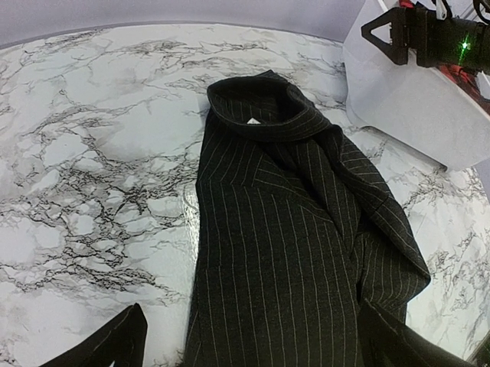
Prompt: If the robot was trying to centre the white bin at (409, 101), did its aim overshoot to the left?
Response: yes

Prompt: To spot the white bin at (409, 101) near the end of an edge-to-edge sweep of the photo, should the sweep begin at the left or right edge?
Response: left

